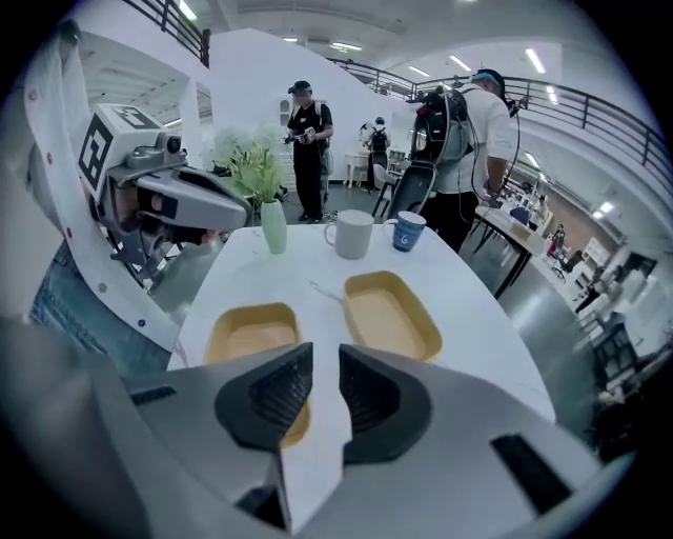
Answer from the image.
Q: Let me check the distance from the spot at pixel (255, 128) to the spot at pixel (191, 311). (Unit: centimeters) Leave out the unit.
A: 33.7
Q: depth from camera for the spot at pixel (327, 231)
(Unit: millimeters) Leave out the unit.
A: 471
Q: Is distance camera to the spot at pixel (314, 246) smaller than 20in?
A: Yep.
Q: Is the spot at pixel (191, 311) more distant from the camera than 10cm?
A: Yep.
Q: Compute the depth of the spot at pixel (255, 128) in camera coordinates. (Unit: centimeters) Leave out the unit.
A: 18.3
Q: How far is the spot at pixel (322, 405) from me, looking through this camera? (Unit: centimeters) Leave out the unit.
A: 16.2
